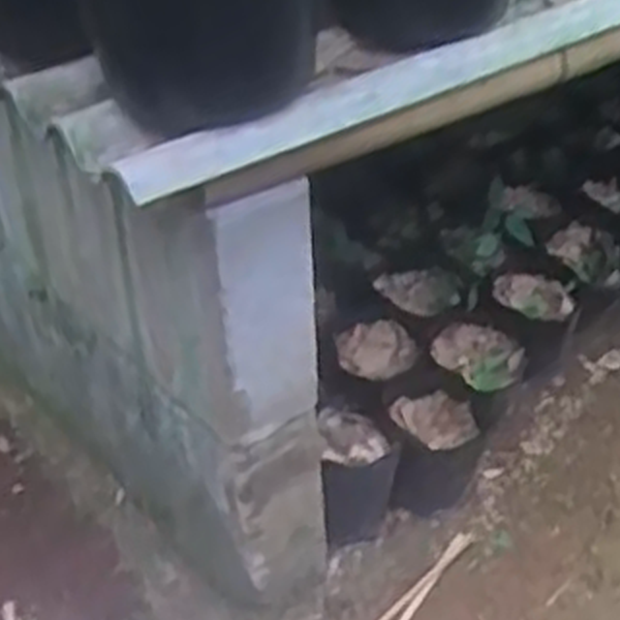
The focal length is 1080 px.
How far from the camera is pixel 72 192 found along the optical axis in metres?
0.782

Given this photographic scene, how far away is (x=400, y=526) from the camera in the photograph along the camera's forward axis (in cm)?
95.3

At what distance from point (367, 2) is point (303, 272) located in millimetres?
181

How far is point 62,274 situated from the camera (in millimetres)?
899

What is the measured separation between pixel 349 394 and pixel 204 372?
25.0cm

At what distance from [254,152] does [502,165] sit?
0.603m

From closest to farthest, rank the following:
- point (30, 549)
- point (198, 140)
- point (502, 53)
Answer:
point (198, 140)
point (502, 53)
point (30, 549)

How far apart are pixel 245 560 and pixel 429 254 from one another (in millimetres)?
383

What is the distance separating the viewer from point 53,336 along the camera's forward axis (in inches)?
38.58

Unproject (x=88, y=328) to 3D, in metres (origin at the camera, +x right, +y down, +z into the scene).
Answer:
(-0.179, 0.015, 0.901)

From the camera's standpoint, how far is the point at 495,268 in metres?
1.067

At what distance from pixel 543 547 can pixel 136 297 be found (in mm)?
415

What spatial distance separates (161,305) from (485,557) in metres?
0.374

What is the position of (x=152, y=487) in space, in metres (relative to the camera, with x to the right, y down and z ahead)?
(-0.132, 0.149, 0.930)

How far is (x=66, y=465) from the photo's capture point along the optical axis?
103.9 centimetres

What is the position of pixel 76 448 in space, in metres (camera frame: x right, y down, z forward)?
(-0.218, 0.130, 1.042)

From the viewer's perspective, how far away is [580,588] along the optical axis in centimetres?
90.2

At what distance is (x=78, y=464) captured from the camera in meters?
1.033

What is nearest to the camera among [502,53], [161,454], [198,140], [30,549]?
[198,140]

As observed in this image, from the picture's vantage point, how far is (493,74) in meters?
0.705

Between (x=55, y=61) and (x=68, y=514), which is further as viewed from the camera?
(x=68, y=514)

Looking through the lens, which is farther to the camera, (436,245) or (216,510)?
(436,245)

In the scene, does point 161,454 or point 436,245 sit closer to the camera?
point 161,454
